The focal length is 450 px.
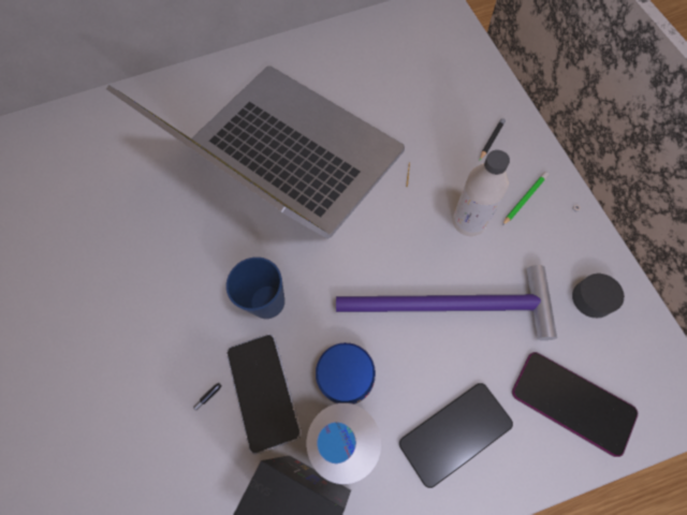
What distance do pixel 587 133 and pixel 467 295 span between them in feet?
1.660

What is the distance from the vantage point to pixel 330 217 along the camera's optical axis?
2.460 feet

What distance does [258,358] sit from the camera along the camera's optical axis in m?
0.671

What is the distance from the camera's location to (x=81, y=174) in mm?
822

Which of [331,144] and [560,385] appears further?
[331,144]

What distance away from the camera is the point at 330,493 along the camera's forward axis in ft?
1.594

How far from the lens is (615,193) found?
2.964 feet

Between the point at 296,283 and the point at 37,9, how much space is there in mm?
619

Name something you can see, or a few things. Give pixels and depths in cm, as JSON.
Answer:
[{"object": "laptop", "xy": [292, 149], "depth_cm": 80.5}, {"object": "cup", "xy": [257, 288], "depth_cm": 71.0}, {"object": "cap", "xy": [598, 295], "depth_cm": 65.8}, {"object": "phone", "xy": [455, 435], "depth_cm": 61.8}]

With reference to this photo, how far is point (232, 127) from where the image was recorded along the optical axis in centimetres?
82.9

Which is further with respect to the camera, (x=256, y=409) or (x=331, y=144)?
(x=331, y=144)

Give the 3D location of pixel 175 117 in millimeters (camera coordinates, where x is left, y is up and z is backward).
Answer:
(321, 268, -861)

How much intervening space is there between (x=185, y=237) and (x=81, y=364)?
24.9cm

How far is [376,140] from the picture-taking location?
80.4cm

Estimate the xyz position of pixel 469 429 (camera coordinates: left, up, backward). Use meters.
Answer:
(-0.173, -0.237, -0.619)

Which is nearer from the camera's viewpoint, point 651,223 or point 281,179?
point 281,179

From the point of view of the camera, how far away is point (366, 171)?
0.780m

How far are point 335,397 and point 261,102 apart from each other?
0.556 metres
